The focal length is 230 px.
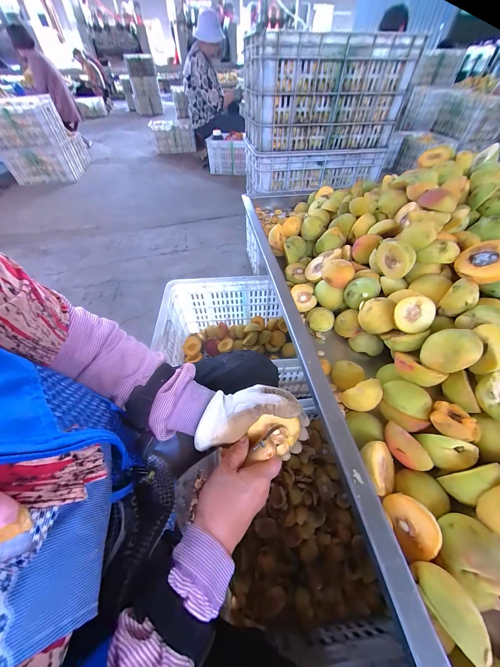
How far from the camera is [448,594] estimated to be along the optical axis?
202 mm

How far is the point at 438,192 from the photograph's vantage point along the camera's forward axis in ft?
1.522

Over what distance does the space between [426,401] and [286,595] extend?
16.22 inches

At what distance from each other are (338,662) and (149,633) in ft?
0.985

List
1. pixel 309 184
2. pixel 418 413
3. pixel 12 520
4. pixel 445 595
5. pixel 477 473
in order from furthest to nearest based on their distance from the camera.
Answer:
pixel 309 184, pixel 418 413, pixel 477 473, pixel 445 595, pixel 12 520

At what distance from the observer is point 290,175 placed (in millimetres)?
889

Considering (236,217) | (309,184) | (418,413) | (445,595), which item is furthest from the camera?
(236,217)

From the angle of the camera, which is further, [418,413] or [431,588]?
[418,413]

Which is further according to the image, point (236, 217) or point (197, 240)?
point (236, 217)

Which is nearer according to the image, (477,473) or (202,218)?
(477,473)

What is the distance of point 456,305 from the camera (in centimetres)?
34.9

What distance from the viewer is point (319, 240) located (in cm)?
57.1

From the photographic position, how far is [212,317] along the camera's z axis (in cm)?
91.4

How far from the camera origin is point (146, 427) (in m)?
0.285

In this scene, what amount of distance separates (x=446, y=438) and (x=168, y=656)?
331 mm

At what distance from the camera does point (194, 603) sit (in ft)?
0.568

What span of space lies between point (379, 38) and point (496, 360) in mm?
986

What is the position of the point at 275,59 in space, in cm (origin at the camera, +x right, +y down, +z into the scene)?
(7.2, -77.7, 65.8)

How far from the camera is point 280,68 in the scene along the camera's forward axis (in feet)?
2.252

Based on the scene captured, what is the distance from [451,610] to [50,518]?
31.5 cm

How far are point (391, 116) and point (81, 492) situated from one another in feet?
4.099

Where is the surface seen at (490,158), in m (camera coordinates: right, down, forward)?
(0.569, -0.415, 0.549)

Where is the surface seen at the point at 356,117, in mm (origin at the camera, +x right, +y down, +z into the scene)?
(370, -747, 804)
